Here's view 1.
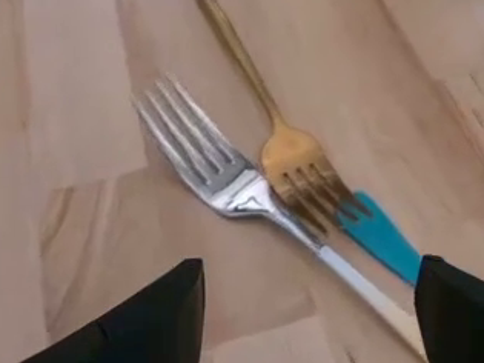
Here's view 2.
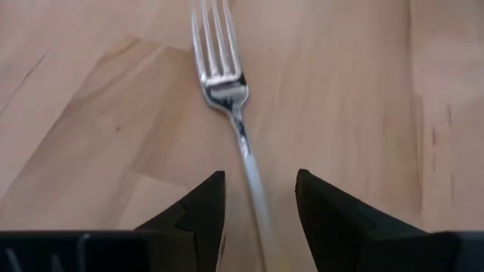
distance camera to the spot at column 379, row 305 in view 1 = 174 millimetres
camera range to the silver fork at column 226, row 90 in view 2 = 134 millimetres
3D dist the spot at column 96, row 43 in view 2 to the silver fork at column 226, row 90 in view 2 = 84 millimetres
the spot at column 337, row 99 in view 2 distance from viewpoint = 141 millimetres
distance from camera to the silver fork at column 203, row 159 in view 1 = 209 millimetres
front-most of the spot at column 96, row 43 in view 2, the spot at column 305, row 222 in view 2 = the spot at column 305, row 222 in view 2
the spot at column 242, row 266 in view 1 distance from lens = 185 millimetres
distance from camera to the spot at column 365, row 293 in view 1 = 176 millimetres
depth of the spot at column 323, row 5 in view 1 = 264 millimetres
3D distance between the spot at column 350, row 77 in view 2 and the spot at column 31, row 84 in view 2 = 179 millimetres
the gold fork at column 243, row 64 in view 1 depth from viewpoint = 240 millimetres
